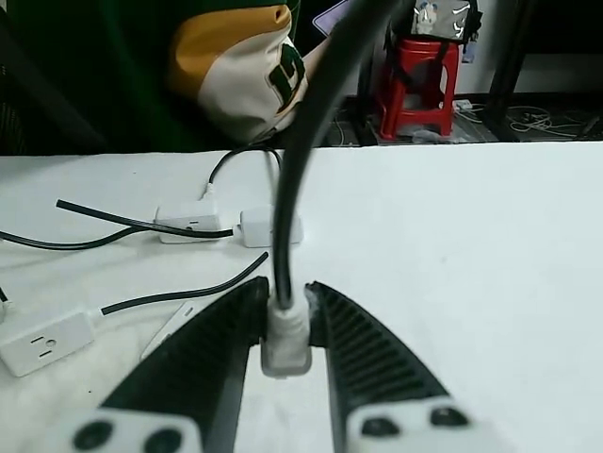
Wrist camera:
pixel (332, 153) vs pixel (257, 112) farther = pixel (257, 112)
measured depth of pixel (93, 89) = 451 mm
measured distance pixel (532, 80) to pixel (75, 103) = 2031 mm
